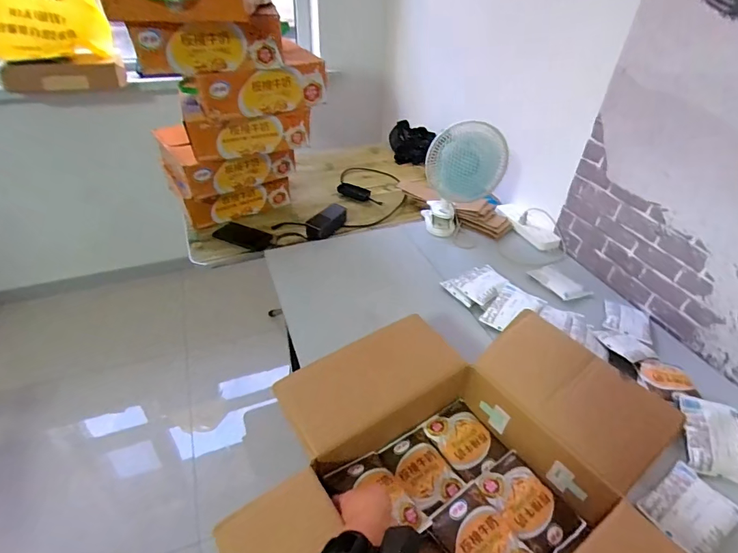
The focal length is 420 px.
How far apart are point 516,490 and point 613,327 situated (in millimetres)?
479

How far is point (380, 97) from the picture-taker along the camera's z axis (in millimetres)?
2017

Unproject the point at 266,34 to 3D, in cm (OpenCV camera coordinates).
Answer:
(-22.4, -52.9, 91.4)

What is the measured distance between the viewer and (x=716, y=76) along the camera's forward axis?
30.55 inches

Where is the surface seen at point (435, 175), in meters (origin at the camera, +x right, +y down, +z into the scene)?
(0.177, -0.270, 1.114)

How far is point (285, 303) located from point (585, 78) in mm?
1082

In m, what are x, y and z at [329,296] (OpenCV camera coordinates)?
(-0.097, 0.049, 1.014)

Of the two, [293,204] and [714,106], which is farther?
[293,204]

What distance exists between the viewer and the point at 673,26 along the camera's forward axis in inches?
31.96

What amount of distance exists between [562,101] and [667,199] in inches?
20.49

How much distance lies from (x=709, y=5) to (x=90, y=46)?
164.4 centimetres

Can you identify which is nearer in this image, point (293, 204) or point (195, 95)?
point (195, 95)

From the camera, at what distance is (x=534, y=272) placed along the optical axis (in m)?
1.081

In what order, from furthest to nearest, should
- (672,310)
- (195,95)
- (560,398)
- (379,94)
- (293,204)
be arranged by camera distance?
(379,94), (293,204), (195,95), (672,310), (560,398)

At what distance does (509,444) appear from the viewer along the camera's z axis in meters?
0.679

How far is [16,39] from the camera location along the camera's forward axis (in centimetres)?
125.7

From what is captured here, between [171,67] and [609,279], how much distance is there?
1.136 metres

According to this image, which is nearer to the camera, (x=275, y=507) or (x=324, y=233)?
(x=275, y=507)

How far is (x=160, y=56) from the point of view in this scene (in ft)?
2.854

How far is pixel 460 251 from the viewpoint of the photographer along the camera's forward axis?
1149mm

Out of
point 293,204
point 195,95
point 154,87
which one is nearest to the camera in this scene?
point 195,95

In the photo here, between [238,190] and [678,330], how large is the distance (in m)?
1.150

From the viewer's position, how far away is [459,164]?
1.099 meters
